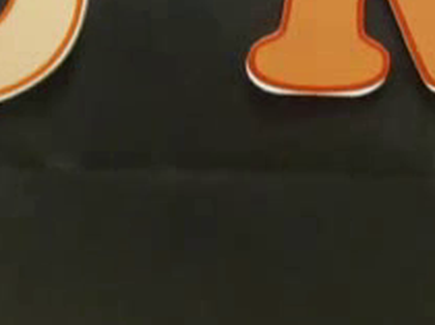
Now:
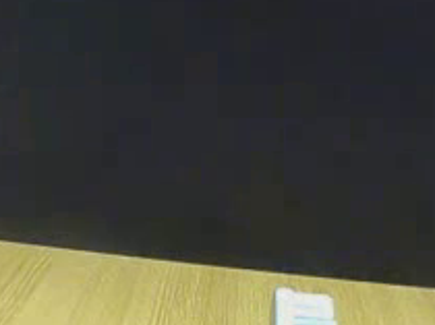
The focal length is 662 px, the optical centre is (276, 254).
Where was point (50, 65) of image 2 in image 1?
[41, 286]
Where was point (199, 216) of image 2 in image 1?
out of view
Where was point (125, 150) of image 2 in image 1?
out of view
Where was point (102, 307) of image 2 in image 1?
out of view
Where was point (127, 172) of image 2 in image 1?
out of view
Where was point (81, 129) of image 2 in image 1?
out of view
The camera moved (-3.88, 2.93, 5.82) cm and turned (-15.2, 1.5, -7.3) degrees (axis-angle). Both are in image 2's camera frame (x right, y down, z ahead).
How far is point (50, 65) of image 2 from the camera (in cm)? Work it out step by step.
Same point in image 1: (41, 286)
Lens distortion: too large to triangulate
Estimated depth: about 50.6 cm
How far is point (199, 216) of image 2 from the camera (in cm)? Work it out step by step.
Same point in image 1: out of view, so can't triangulate
Estimated depth: about 57.2 cm
